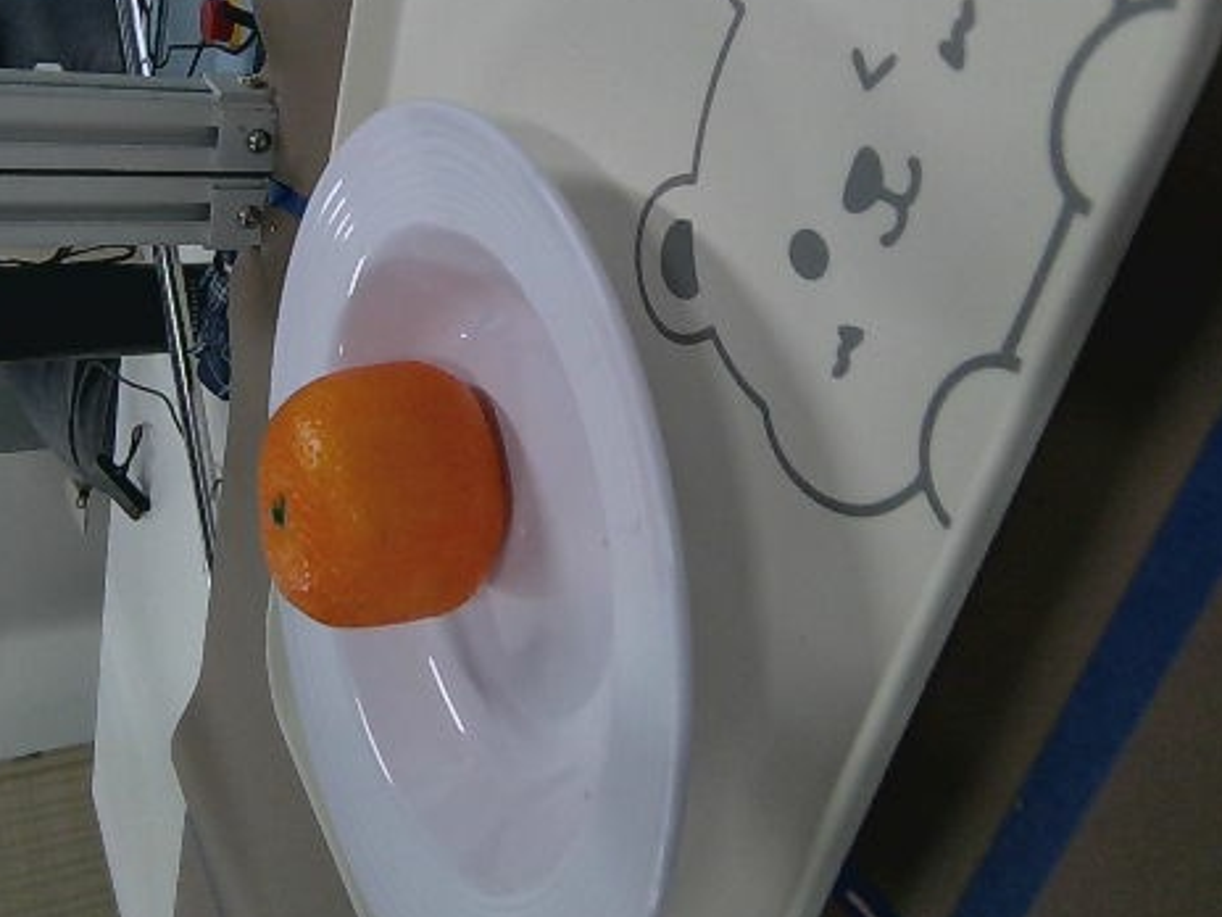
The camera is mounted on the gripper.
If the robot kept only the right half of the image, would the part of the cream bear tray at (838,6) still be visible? yes
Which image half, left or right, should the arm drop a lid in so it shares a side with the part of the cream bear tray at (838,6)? right
